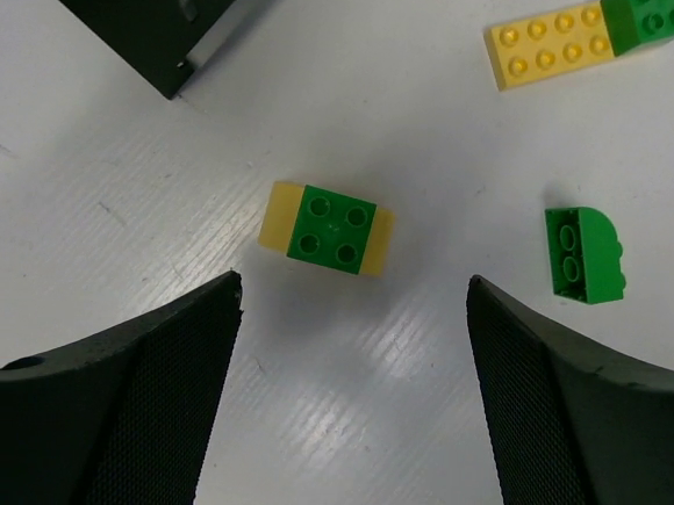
Would moving the yellow brick at (553, 43) left or right bring it to the horizontal centre of the image? Format: JSON -> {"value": "left"}
Judging by the image, which way, down or up, should the yellow brick at (553, 43) go to reach the green rounded brick at (585, 255)? Format: JSON -> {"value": "down"}
gripper too close to the green rounded brick at (585, 255). which way should it move sideways, left or right? Format: JSON -> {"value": "left"}
Would a 2.9 inches advance of the gripper push its fingertips past the spot where they're even with the yellow brick at (553, 43)? Format: JSON -> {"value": false}
